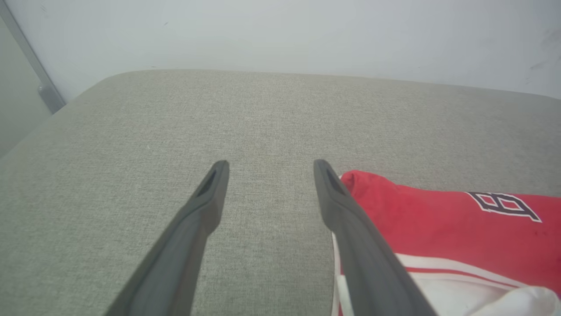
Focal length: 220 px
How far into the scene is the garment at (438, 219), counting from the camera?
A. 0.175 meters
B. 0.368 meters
A
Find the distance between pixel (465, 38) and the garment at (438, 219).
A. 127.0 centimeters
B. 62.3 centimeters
B
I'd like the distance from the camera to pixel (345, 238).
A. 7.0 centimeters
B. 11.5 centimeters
A
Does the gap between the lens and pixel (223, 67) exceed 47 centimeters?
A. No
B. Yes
B
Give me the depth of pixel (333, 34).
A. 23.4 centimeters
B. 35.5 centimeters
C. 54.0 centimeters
C
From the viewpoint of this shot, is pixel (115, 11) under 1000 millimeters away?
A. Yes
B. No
A
